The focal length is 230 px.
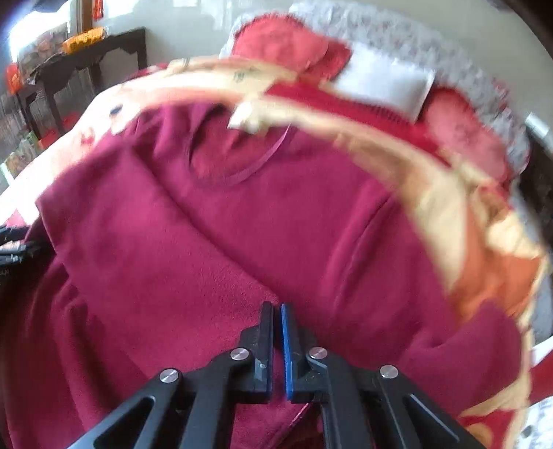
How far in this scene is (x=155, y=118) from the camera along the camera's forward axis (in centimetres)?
24.1

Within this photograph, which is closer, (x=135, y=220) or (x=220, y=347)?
(x=220, y=347)

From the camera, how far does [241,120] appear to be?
21.6 cm

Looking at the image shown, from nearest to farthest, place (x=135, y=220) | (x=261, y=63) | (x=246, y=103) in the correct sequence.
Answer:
(x=135, y=220) < (x=246, y=103) < (x=261, y=63)

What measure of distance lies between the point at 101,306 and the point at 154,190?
0.113m

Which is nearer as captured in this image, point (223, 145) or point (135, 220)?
point (135, 220)

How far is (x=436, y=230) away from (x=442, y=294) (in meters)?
0.078

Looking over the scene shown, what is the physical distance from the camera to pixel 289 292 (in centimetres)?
15.0

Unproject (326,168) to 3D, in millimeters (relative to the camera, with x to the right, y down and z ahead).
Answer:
(43, -48, 186)

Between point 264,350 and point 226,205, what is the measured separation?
0.436 feet

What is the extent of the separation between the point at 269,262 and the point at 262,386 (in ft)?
0.341

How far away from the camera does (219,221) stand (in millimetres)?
181

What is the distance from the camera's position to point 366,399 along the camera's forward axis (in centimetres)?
5.6

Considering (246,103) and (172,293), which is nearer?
(172,293)

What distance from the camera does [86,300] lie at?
0.132 metres

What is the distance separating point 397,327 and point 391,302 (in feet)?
0.064

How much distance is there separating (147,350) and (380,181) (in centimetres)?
21.9

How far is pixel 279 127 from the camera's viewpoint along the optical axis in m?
0.211

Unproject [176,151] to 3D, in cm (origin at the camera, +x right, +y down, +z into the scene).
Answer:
(-10.7, -8.2, 22.2)

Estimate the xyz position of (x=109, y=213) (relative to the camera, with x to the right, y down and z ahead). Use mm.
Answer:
(-158, -15, 174)

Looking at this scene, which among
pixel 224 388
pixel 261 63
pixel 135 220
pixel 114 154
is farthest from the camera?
pixel 261 63

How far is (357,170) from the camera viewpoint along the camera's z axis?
7.12 inches

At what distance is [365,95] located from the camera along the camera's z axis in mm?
541
